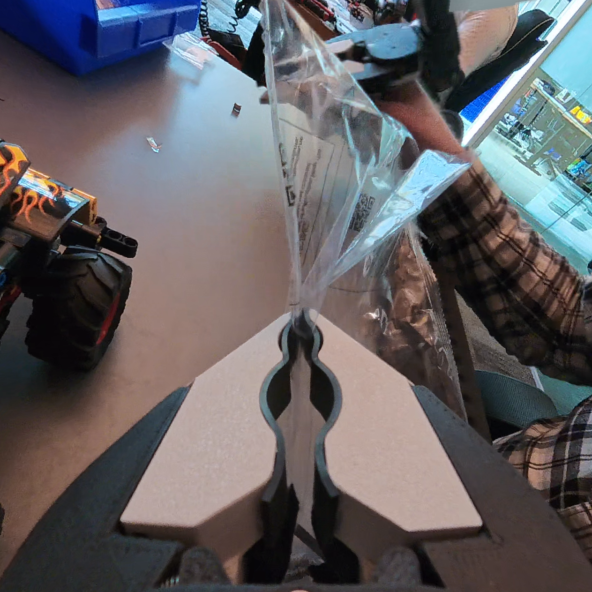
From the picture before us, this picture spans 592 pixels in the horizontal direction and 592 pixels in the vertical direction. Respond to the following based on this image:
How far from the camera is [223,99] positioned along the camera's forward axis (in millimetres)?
484

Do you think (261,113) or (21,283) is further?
(261,113)

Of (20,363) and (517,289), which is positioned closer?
(20,363)

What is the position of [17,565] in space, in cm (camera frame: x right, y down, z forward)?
(-4.3, 4.2, 5.3)

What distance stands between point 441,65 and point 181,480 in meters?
0.448

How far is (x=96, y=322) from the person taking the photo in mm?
158

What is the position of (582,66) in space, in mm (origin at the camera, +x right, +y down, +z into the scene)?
(2337, -1812, 3372)

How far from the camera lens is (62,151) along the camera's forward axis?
289mm

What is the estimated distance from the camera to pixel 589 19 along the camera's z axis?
3336 millimetres

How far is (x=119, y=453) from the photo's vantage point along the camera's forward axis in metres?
0.074

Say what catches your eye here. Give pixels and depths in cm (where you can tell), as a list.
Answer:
- plaid sleeve (583, 319): 41.4 cm
- grey table (193, 207): 32.1 cm
- clear plastic bag (332, 178)

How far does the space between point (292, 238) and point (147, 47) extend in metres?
0.427

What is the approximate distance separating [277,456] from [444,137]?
0.418 meters

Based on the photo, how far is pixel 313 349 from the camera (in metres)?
0.115

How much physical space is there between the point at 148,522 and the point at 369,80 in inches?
15.74

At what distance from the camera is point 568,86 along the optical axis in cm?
351.8

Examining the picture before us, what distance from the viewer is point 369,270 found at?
16.7 cm

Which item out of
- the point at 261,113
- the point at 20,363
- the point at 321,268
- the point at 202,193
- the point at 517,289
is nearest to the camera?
the point at 321,268
